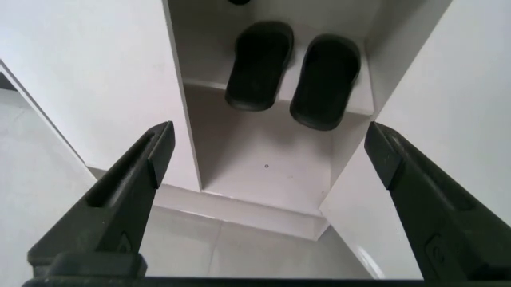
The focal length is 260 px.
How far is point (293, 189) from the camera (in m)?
0.509
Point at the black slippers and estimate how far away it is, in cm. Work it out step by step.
Pixel: (257, 64)
Opposite edges: (235, 60), (285, 70)
Apparent size = √((285 − 235)² + (70 − 60)²) = 51 px
Actual size ≈ 7.7 cm
Distance = focal length × actual size ÷ apparent size = 260 × 7.7 ÷ 51 = 39.3 cm
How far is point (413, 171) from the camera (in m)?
0.102
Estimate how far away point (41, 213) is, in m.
0.615
